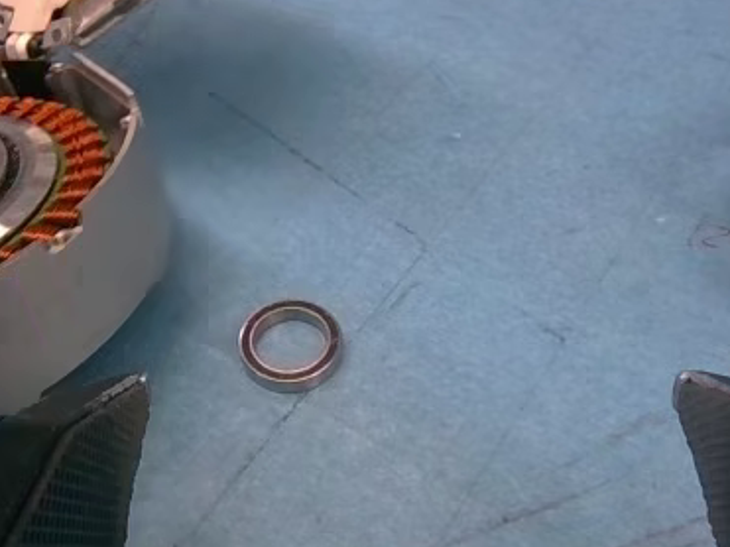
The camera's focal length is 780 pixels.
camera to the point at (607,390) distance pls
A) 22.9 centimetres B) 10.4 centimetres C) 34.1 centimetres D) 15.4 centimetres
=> D
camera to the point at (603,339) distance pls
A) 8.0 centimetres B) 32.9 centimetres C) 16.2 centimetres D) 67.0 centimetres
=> C
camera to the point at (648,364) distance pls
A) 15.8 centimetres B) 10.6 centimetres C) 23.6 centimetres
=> A
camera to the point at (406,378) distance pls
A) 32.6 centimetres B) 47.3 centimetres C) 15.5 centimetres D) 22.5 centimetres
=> C
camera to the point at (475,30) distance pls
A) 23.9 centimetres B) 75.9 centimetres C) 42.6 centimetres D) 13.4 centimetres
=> A
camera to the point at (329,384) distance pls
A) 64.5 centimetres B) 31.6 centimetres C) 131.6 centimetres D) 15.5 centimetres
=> D
